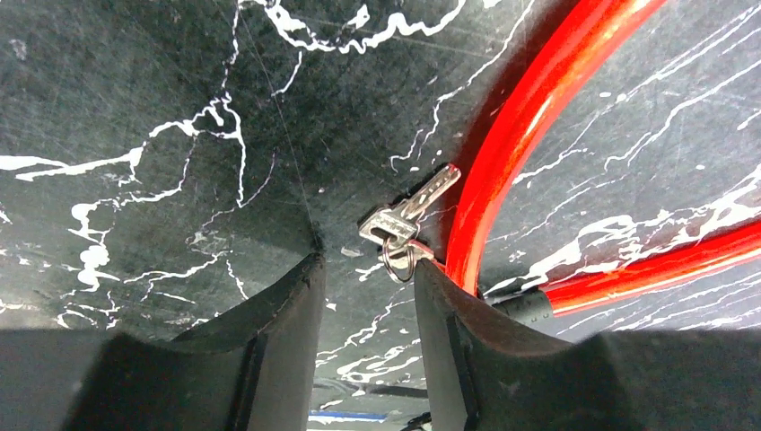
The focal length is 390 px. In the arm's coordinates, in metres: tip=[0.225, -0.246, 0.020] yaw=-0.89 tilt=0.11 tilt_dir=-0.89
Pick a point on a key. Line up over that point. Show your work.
Key: at (408, 215)
Going straight down, the gripper lands at: (366, 254)
Offset right in the picture ~ 0.015 m
Offset up in the picture ~ 0.025 m
Picture right, in the arm's axes = (cos(yaw), sin(yaw)) = (cos(-0.89), sin(-0.89)) = (0.629, -0.777)
Picture up, in the arm's axes = (-sin(yaw), cos(yaw)) = (0.777, 0.629)
Move = offset right * picture right + offset up * picture up = 0.015 * (0.629, -0.777) + 0.025 * (0.777, 0.629) = (0.029, 0.004) m
New position = tip + move = (0.225, -0.246) + (0.029, 0.004) = (0.254, -0.242) m
Length of the move = sqrt(0.029**2 + 0.004**2) = 0.029 m
Already lined up (within 0.02 m)? 0.029 >= 0.02, so no
